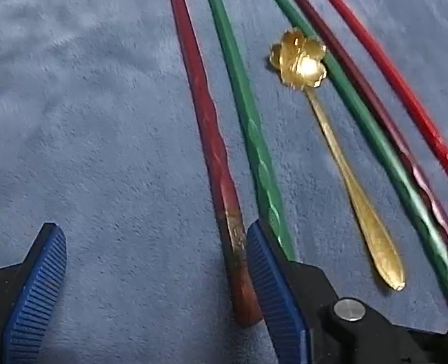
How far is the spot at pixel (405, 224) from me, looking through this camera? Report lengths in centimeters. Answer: Around 16.6 cm.
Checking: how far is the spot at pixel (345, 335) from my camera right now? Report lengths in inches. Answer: Around 3.1 in.
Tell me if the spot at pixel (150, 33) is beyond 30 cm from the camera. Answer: Nope.
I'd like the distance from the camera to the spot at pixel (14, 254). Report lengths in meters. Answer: Around 0.130 m.
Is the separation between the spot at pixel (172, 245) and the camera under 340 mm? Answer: Yep.
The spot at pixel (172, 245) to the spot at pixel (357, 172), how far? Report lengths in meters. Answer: Around 0.082 m.
